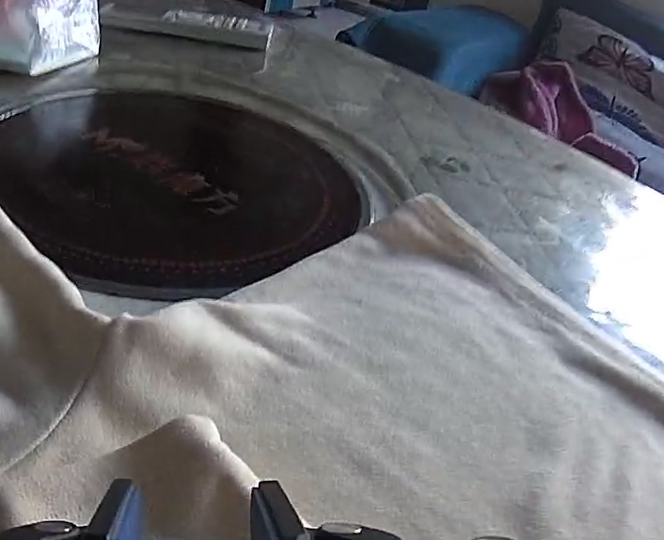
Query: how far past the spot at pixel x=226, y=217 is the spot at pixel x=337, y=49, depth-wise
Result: That's about 30.7 centimeters.
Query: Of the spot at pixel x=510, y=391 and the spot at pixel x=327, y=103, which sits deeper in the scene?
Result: The farther one is the spot at pixel x=327, y=103.
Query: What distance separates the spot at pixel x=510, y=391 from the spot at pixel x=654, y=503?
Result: I get 7.8 centimeters.
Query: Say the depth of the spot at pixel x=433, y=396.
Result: 26.9 centimeters, roughly.
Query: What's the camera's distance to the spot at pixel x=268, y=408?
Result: About 24.0 centimeters from the camera.
